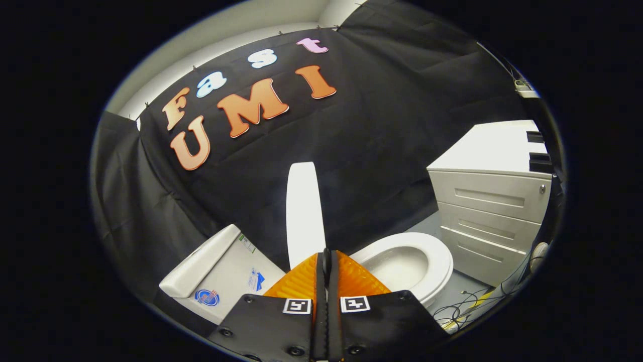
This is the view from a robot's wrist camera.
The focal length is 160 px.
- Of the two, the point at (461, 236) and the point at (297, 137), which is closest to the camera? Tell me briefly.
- Should be the point at (461, 236).
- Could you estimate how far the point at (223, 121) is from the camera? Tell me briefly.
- Roughly 791mm from the viewpoint.
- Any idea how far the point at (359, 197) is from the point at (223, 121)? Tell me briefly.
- Roughly 1028mm in a straight line.
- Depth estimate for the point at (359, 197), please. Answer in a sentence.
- The depth is 1023mm.
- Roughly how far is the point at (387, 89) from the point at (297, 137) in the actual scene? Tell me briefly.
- Roughly 745mm.
